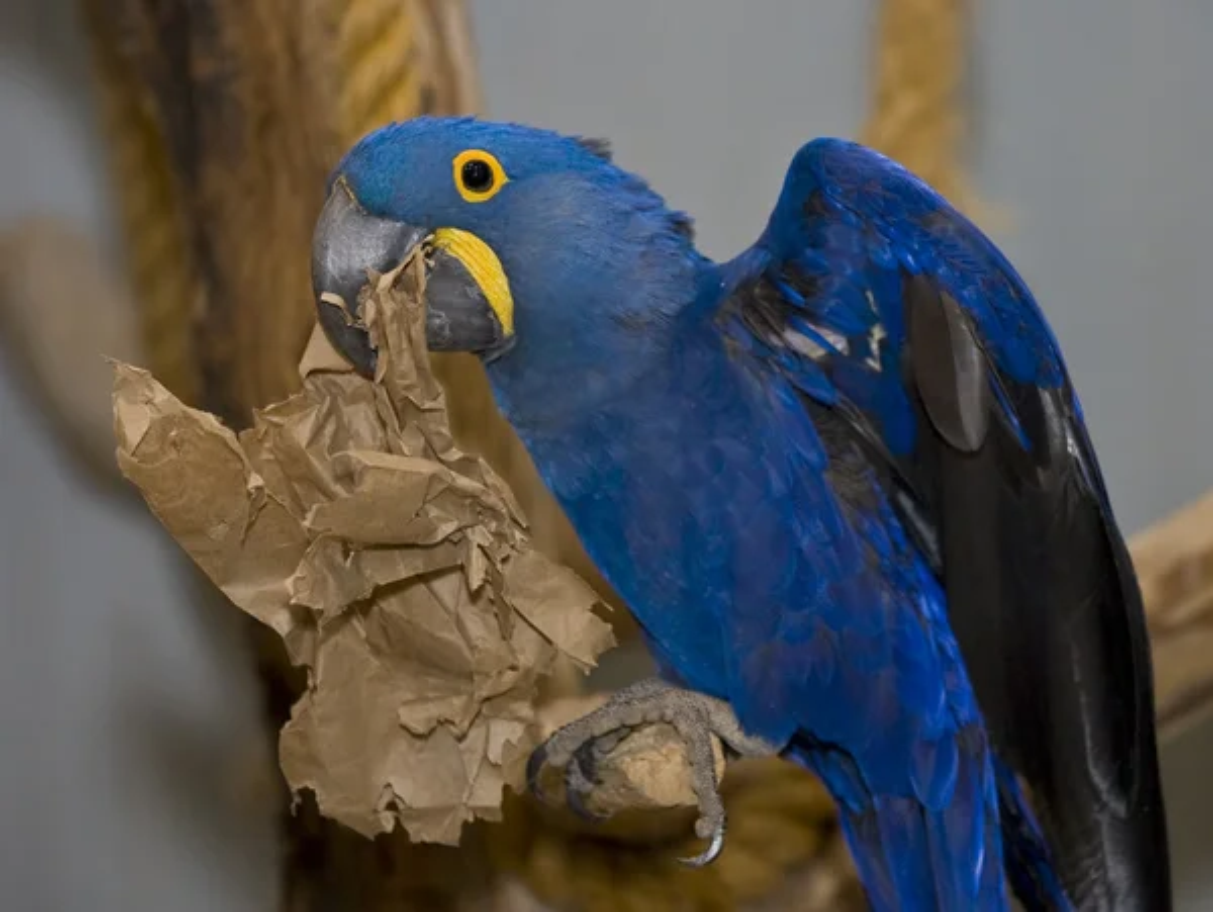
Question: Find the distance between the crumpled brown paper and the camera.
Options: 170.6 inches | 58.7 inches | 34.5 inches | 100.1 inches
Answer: 34.5 inches

